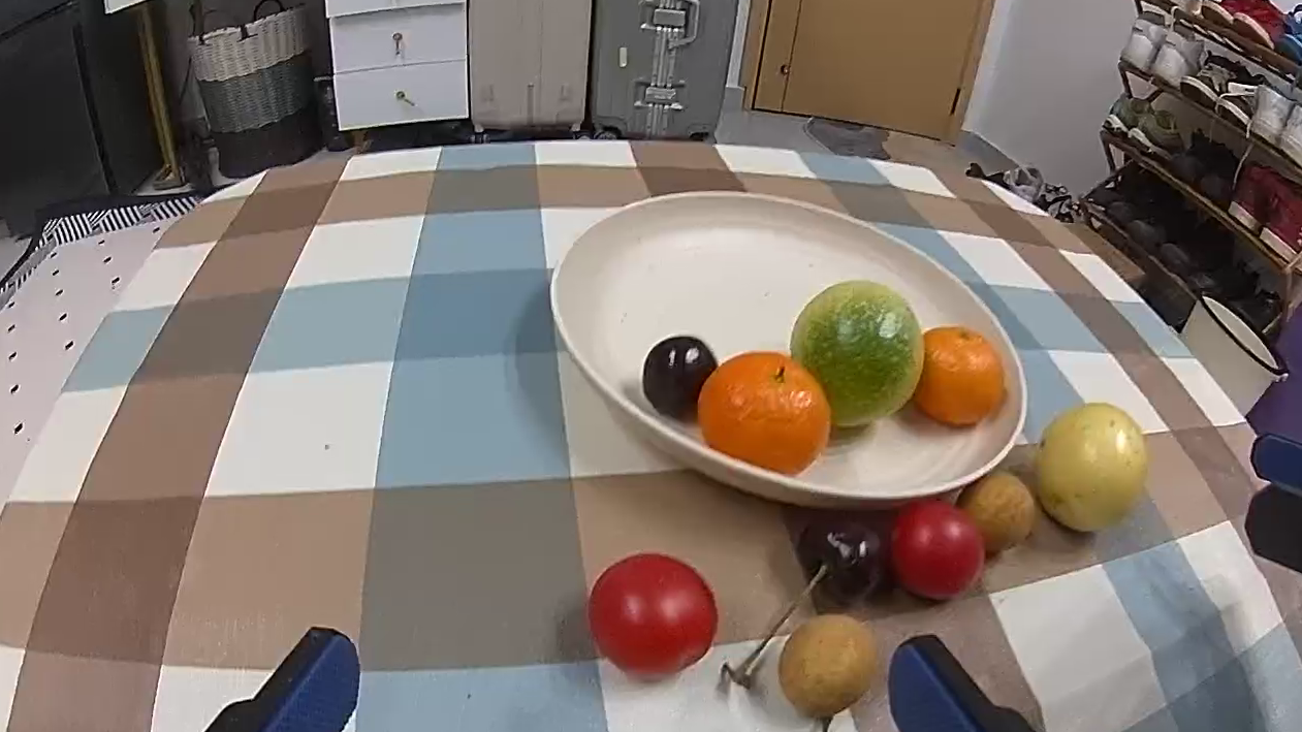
What does the red tomato @ (653, 613) measure across?
1) 0.8 cm
2) 1.6 cm
3) 6.2 cm
4) 3.1 cm
Answer:
4)
For the green round fruit @ (854, 338) and the cream oval bowl, whose distance to the camera is larger?
1) the cream oval bowl
2) the green round fruit
Answer:
1)
Work out which of the red tomato @ (653, 613) and the large yellow fruit @ (1094, 454) is closer to the camera.
1) the red tomato
2) the large yellow fruit
Answer:
1)
I'd like to know the distance between the large yellow fruit @ (1094, 454) and the green round fruit @ (854, 338).
1) 21.3 cm
2) 10.1 cm
3) 4.8 cm
Answer:
2)
what is distance of the dark cherry @ (676, 366) to the camera
1) 21.7 cm
2) 46.3 cm
Answer:
1)
